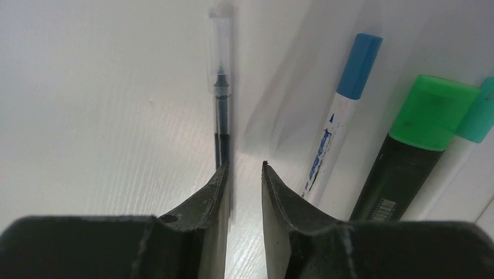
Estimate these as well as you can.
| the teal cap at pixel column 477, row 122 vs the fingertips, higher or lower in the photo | higher |
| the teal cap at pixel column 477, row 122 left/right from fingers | right: 11.1 cm |
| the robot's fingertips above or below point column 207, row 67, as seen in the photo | below |
